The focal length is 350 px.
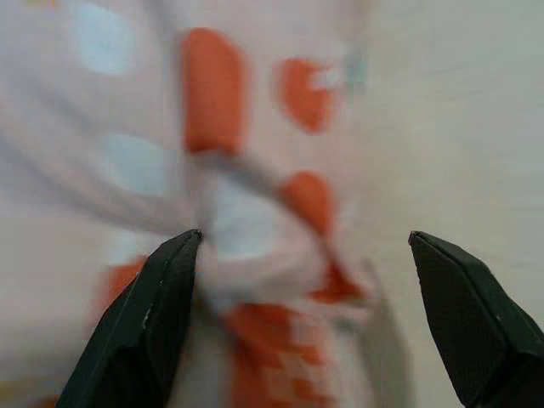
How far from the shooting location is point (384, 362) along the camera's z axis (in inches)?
5.03

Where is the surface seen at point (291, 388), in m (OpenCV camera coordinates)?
(0.005, 0.050, 0.090)

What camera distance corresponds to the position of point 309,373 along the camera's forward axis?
0.09 m

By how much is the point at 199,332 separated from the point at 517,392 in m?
0.07

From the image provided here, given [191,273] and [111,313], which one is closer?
[111,313]

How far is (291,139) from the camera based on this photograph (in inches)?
3.96

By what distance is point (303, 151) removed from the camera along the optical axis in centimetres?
10.3

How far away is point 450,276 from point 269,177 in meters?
0.05

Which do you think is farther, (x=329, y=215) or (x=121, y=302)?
(x=329, y=215)

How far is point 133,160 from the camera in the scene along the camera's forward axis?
9.5 cm

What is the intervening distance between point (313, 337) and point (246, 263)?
30mm

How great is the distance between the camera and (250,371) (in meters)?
0.09

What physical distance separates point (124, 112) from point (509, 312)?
0.339 ft

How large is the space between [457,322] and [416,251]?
1.05 inches

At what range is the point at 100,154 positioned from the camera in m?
0.09

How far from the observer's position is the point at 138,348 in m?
0.07

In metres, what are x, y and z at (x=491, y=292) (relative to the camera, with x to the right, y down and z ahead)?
(0.049, 0.021, 0.076)

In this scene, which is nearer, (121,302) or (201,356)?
(121,302)

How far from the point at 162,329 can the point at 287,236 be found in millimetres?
40

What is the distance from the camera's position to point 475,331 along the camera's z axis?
0.247ft

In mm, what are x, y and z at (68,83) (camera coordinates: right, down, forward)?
(-53, -30, 89)
